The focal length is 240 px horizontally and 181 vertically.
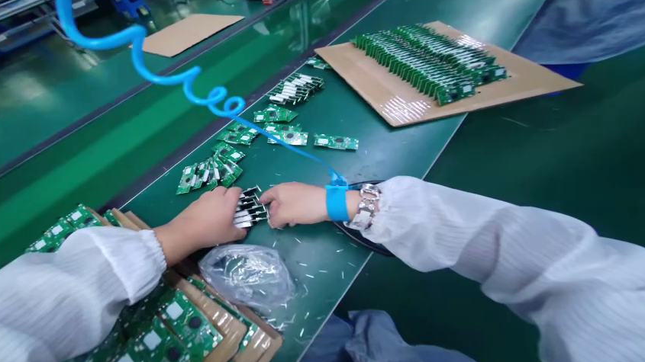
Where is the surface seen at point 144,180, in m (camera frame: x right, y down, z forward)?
(-0.323, 0.005, 0.375)

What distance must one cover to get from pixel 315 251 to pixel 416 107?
361 millimetres

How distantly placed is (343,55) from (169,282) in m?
0.655

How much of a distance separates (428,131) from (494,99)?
150mm

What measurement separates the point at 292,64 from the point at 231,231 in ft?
1.781

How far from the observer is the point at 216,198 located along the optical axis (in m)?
0.295

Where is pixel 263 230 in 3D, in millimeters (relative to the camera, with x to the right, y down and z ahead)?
(-83, 93, 343)

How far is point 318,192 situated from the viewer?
0.281 meters

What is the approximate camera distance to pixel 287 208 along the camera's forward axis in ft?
0.919

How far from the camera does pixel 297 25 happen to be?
3.198 ft

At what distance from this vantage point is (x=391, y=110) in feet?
1.514

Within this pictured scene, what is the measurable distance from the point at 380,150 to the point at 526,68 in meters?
0.343

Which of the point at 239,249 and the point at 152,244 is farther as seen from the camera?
the point at 239,249

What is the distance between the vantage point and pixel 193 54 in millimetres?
607

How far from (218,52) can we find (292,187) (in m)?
0.666

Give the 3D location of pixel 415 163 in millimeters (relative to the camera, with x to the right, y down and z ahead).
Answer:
(134, -39, 438)

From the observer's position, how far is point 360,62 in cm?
54.5

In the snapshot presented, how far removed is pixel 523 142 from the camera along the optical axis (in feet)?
6.228

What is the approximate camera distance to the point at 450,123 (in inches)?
19.00
